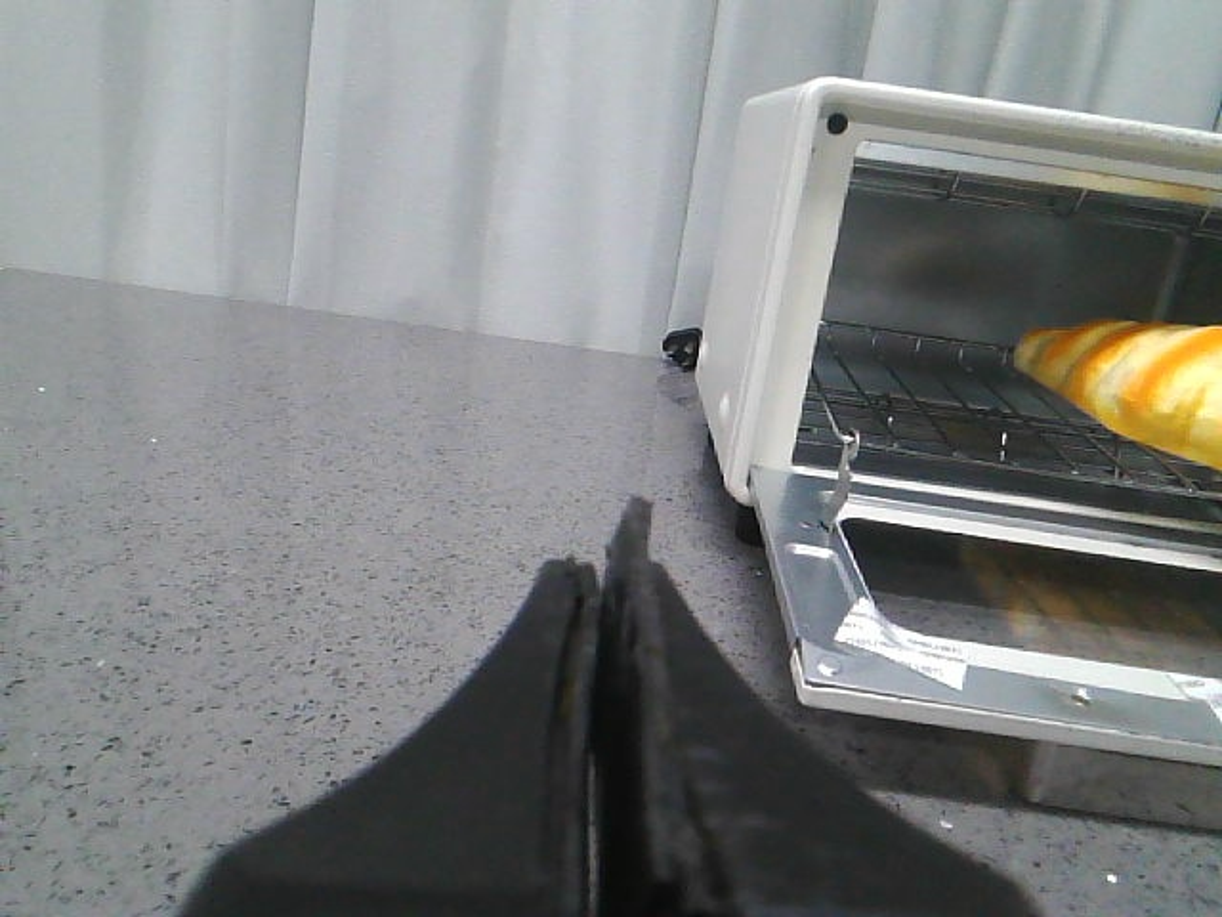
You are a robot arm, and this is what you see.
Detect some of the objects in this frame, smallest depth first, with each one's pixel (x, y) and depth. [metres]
yellow orange bread: [1158, 384]; 0.382 m
white toaster oven: [873, 581]; 0.412 m

